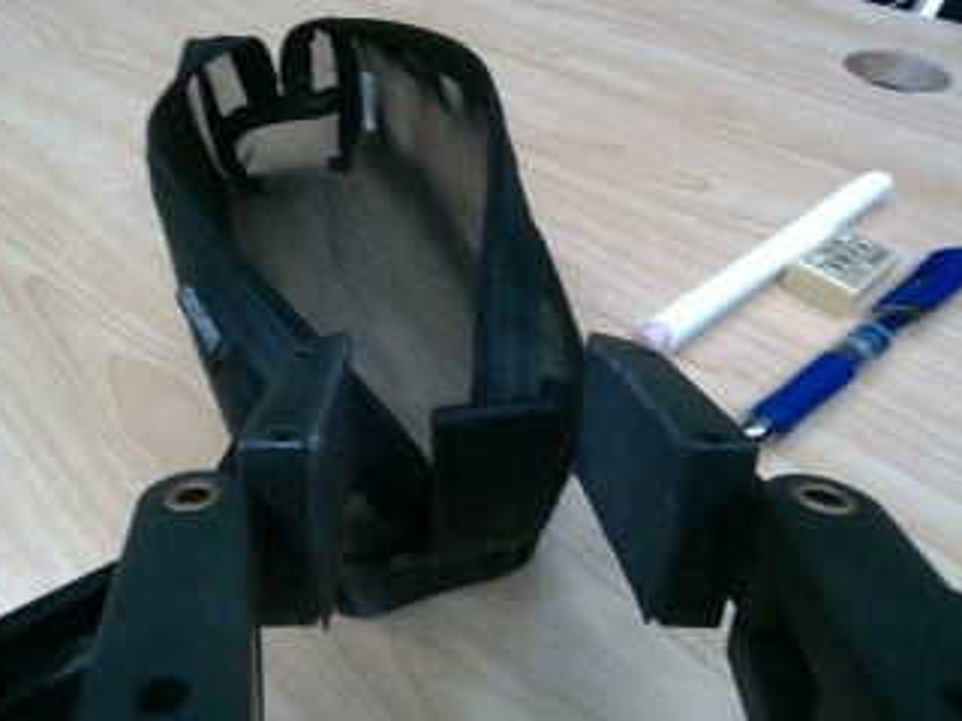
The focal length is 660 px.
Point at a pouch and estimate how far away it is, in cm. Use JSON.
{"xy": [365, 256], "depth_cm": 24.5}
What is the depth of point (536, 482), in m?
0.10
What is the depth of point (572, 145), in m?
0.30
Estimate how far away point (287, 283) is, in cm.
23.7
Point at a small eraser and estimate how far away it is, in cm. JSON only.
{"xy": [840, 268], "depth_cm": 21.9}
